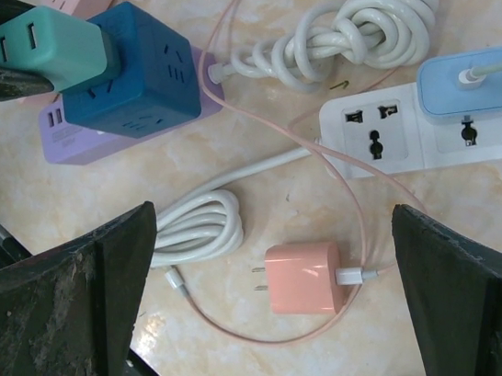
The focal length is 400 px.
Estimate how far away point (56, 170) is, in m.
0.362
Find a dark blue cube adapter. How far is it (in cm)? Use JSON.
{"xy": [142, 104], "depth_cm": 22.4}
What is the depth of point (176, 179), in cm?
31.3
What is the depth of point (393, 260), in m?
0.250
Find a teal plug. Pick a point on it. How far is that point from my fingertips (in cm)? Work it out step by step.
Where the fingertips would meet: pixel (273, 213), depth ~ 14.9 cm
Teal plug: pixel (50, 44), depth ~ 17.5 cm
Ahead = object depth - fingertip depth = 17.5 - 14.9 = 2.6 cm
Right of the fingertips ~ -10.0 cm
Down from the fingertips ~ -7.1 cm
Total distance = sqrt(ahead**2 + right**2 + down**2) = sqrt(2.6**2 + (-10.0)**2 + (-7.1)**2) = 12.5 cm
